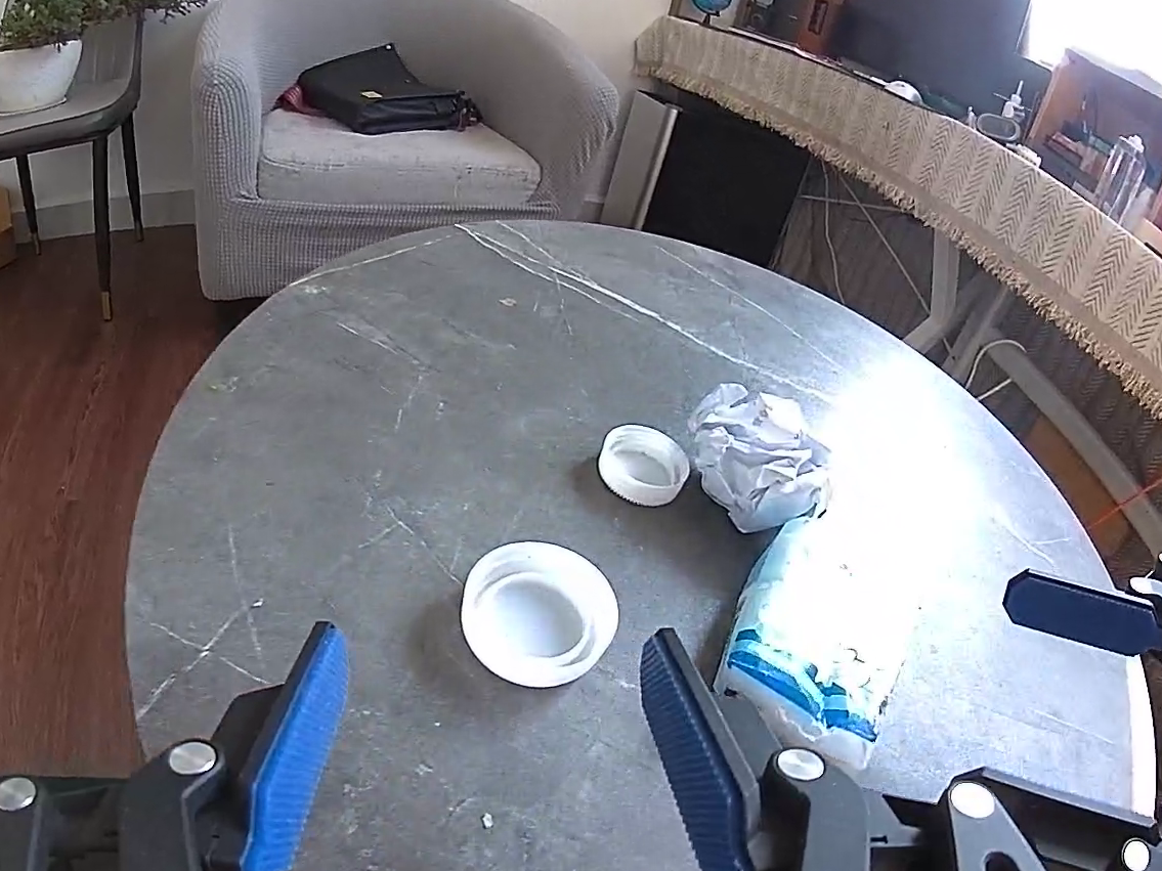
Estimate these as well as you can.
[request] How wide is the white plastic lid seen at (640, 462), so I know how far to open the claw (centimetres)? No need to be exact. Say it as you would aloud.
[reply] Three centimetres.
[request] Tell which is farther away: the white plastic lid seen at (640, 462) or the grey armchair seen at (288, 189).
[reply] The grey armchair.
